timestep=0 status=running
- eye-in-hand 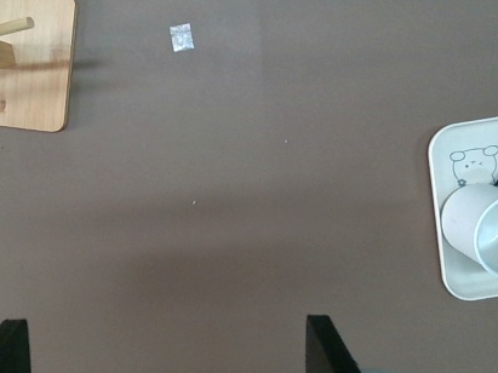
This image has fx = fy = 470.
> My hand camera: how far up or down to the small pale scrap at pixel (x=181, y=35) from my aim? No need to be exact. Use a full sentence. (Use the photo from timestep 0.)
In the wrist view, the vertical jog that puts the tool tip in line with the small pale scrap at pixel (x=181, y=35) is 162 millimetres up.
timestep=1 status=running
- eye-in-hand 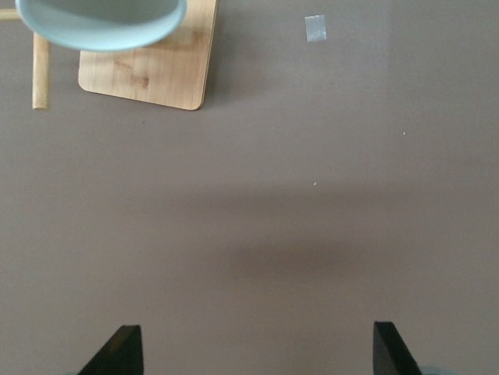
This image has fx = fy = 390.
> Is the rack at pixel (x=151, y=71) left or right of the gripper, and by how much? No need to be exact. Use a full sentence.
The left/right displacement of the rack at pixel (x=151, y=71) relative to the tool tip is 159 millimetres left.
